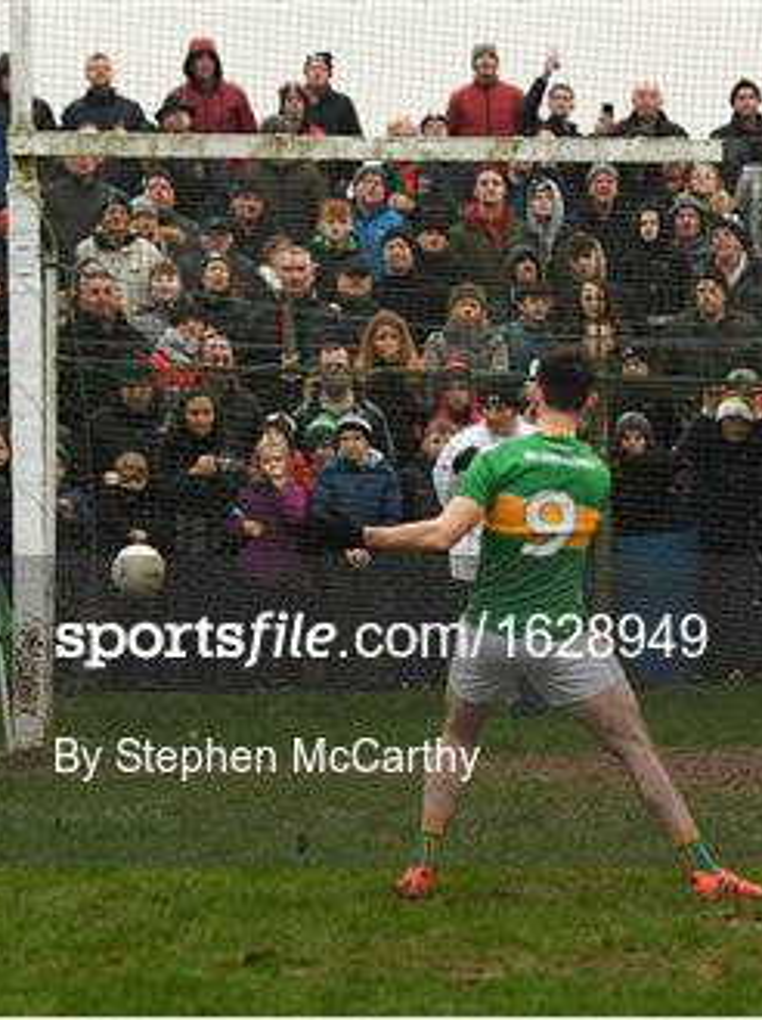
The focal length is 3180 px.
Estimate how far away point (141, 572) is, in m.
16.344
